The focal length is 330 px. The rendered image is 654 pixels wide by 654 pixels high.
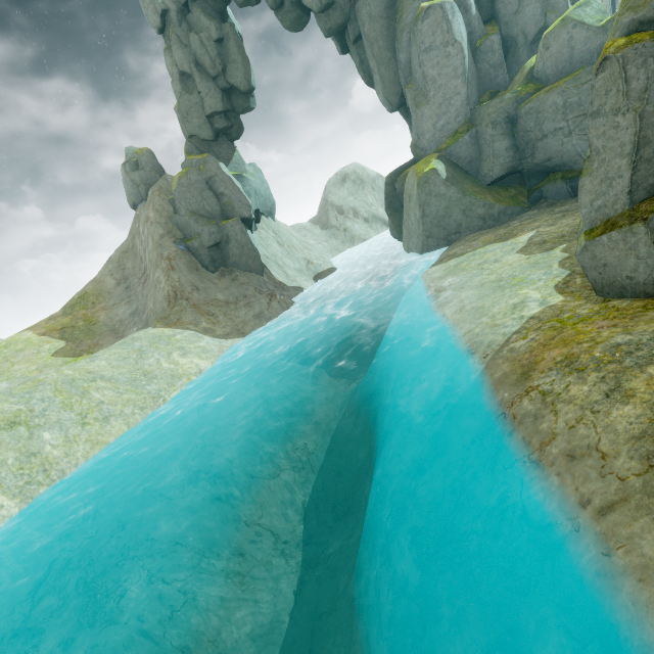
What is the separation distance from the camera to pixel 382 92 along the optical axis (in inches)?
1038

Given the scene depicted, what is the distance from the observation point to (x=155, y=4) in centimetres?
2684

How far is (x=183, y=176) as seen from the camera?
26.0 metres

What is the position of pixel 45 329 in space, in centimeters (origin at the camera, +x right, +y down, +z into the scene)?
(-2277, 21, 2645)

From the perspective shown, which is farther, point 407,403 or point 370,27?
point 370,27

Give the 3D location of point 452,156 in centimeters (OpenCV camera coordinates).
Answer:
(845, -1148, 2206)

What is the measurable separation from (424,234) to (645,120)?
55.6ft

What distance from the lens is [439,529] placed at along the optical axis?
605 centimetres

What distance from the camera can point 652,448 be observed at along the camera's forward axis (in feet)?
12.5

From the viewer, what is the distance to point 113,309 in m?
28.6

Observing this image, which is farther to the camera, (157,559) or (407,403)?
(157,559)

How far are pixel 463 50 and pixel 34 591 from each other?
33.1 m

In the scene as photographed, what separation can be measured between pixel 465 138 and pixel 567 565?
24061 millimetres

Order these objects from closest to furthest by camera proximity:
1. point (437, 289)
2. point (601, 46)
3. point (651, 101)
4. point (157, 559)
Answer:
1. point (651, 101)
2. point (157, 559)
3. point (437, 289)
4. point (601, 46)

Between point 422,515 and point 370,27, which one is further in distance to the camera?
point 370,27

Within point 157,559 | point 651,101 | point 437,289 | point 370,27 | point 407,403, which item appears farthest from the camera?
point 370,27

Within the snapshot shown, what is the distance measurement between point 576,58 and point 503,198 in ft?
23.5

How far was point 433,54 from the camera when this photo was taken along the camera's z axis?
2127cm

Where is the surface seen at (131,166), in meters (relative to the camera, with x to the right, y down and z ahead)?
(-18.95, -15.59, 31.67)

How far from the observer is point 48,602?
9727mm

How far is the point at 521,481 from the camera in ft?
16.8

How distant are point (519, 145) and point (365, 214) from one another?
38.0 meters

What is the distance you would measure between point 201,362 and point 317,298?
13.4m
